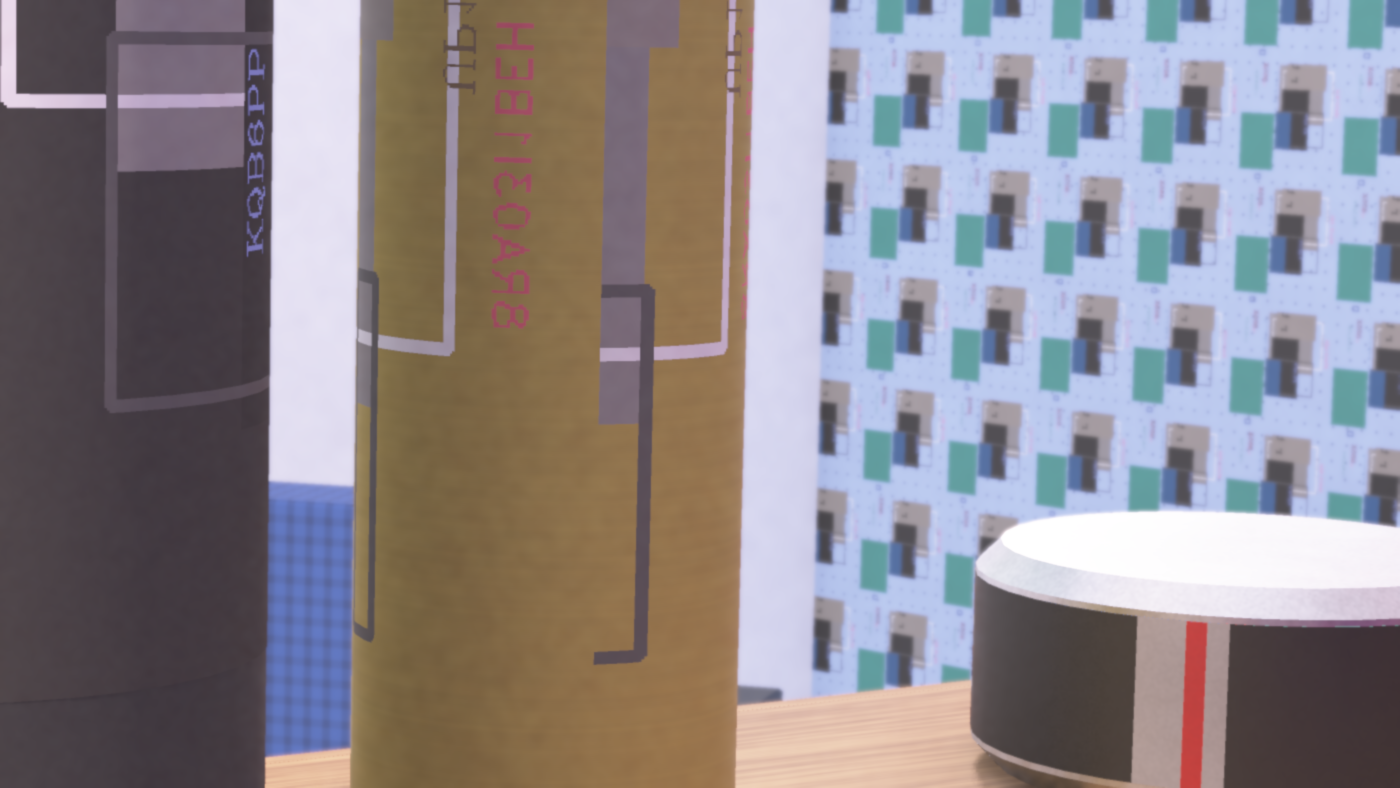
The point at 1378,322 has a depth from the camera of 443.0 centimetres.
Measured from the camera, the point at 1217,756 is 51.9 centimetres away.
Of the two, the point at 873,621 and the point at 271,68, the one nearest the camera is the point at 271,68.
